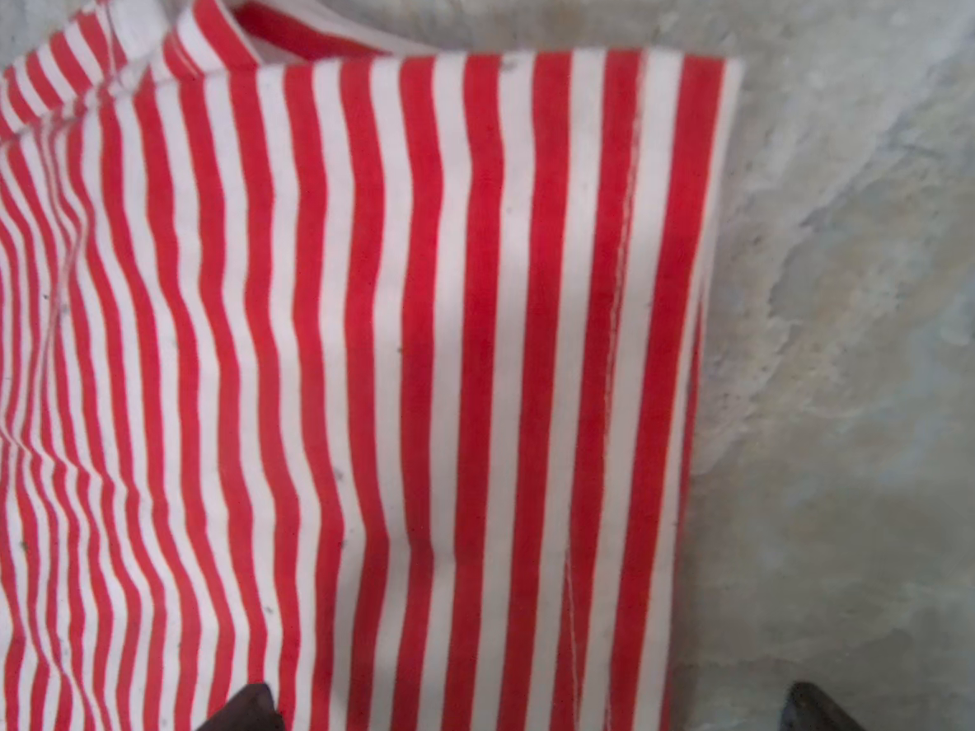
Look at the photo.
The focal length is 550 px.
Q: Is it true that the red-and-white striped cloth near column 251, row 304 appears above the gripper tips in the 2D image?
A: Yes.
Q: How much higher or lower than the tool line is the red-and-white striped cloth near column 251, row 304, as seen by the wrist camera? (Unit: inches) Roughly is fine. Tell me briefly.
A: 2 inches up.
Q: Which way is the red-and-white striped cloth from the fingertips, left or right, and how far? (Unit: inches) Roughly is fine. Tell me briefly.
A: For the red-and-white striped cloth: 2 inches left.
